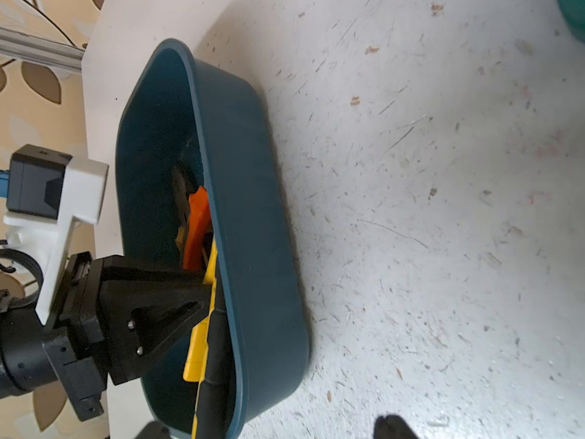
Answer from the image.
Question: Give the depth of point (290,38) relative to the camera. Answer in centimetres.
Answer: Point (290,38) sits about 23.2 centimetres away.

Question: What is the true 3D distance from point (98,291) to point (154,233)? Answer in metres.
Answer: Best guess: 0.141 metres.

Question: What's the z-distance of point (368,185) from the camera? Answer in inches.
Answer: Estimated at 7.5 inches.

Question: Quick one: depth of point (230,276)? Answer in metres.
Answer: The camera is 0.181 metres from point (230,276).

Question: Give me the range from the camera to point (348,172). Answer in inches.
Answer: It's 7.9 inches away.

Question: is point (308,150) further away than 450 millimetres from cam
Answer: no

